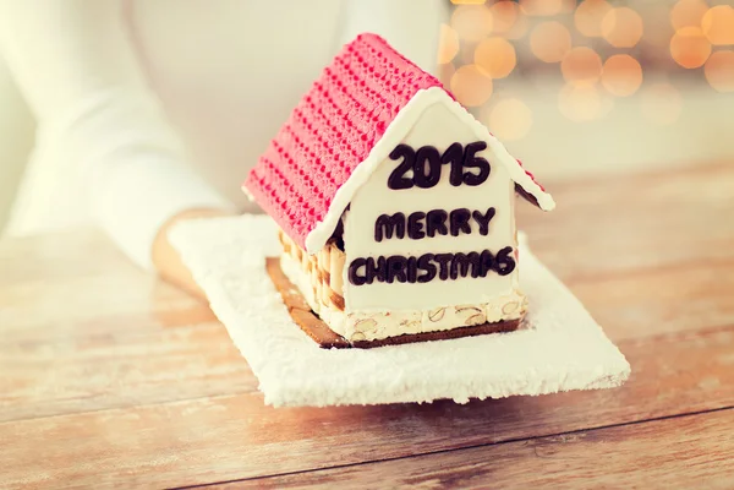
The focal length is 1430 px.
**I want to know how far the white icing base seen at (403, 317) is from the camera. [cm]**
About 74.4 centimetres

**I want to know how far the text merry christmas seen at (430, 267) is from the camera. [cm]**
About 74.0 centimetres

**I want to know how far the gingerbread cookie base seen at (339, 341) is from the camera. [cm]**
About 73.3 centimetres

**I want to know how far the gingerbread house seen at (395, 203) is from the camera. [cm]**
About 72.1 centimetres

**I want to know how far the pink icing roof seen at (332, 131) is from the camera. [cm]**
About 75.3 centimetres

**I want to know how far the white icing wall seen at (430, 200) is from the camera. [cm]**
About 72.6 centimetres

